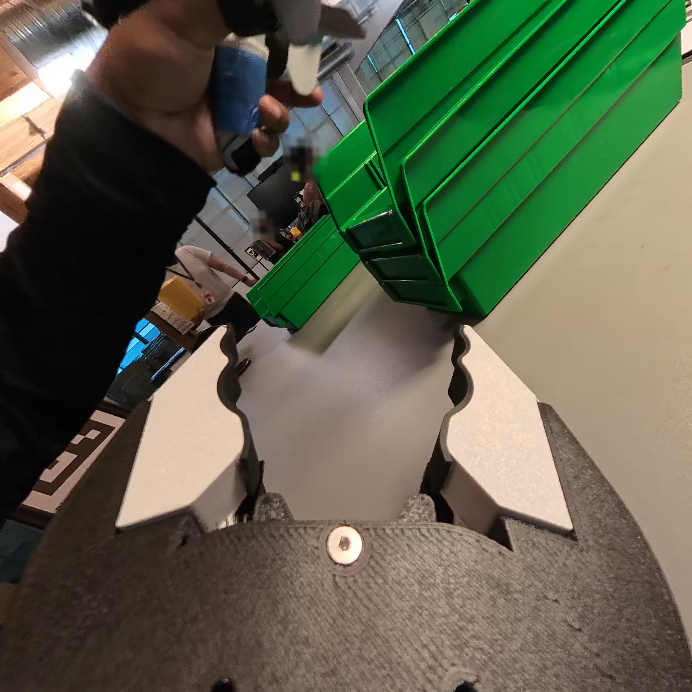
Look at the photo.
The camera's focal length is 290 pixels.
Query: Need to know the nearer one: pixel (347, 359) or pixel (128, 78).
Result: Pixel (128, 78).
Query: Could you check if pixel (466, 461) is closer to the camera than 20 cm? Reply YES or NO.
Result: YES.
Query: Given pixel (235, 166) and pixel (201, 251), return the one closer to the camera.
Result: Pixel (235, 166).
